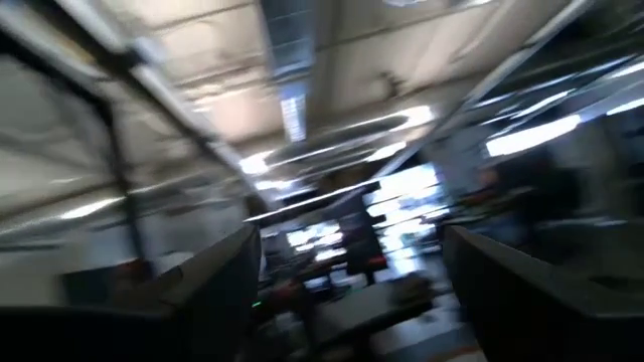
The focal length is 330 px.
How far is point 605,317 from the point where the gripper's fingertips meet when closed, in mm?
66

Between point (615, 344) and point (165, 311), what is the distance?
0.239 ft

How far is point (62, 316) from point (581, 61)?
222.00 inches

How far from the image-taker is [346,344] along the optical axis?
1259 mm

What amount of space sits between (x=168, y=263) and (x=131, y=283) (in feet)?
2.806

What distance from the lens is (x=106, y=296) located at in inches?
134.88

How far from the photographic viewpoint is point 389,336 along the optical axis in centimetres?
127.4

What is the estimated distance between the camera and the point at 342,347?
125.6 cm

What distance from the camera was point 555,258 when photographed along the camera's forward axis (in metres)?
4.076

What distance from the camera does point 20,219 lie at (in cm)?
399.0

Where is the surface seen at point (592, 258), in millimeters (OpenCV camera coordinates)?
(3181, 910, 3879)

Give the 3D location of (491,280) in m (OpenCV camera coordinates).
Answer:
(0.041, 0.024, 0.081)

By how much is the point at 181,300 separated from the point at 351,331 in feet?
4.365

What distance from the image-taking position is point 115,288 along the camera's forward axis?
357.1 centimetres

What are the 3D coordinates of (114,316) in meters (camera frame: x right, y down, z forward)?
(-0.028, 0.018, 0.044)

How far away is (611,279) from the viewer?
327.9cm

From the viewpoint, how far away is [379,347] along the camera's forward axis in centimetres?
126.1

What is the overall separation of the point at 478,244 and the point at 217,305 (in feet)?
0.223
